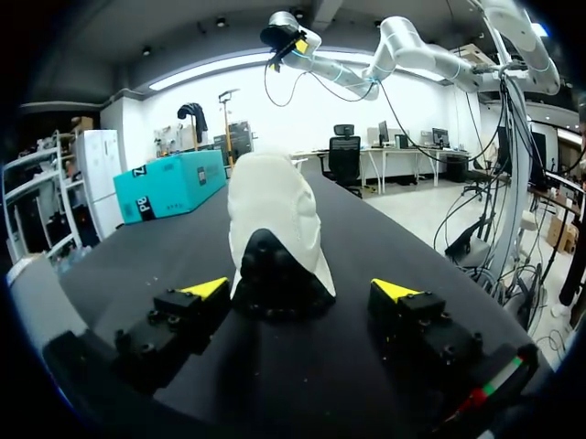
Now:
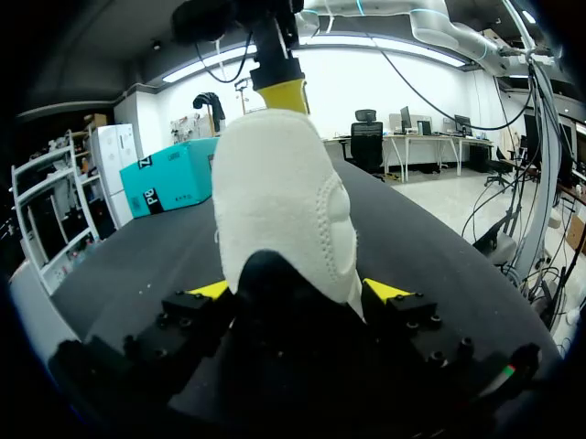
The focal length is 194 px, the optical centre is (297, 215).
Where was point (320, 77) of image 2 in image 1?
[302, 91]
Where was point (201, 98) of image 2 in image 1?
[186, 108]
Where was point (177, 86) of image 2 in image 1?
[162, 94]
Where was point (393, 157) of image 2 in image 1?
[370, 170]
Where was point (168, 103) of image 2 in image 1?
[153, 111]
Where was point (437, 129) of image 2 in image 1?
[414, 142]
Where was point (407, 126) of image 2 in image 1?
[385, 140]
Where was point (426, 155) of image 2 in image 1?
[403, 167]
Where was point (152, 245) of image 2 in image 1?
[151, 247]
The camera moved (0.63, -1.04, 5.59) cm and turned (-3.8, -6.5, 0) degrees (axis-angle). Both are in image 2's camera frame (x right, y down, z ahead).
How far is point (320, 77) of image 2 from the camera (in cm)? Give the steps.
In image 1: (302, 91)
Lens distortion: too large to triangulate
Estimated depth: about 267.2 cm
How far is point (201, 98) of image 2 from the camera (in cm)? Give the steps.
In image 1: (186, 108)
Lens distortion: too large to triangulate
Estimated depth: about 211.0 cm
